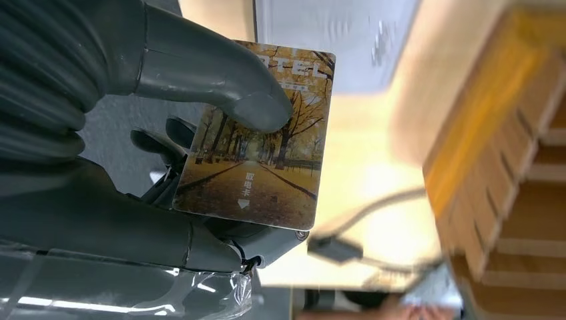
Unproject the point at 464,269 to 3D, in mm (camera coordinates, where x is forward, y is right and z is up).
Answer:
(220, 141, -82)

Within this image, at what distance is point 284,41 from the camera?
0.212 meters

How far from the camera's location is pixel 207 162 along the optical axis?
117mm

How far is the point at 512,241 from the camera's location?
0.216m

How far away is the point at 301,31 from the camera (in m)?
0.205

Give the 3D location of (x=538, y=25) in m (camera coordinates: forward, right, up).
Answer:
(0.174, 0.156, 0.085)

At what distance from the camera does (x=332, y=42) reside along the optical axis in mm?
209

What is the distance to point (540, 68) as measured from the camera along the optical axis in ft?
0.514

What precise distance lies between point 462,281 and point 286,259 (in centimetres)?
31.9

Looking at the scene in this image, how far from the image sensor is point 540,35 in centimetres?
16.7

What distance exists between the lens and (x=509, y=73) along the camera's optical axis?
7.09 inches
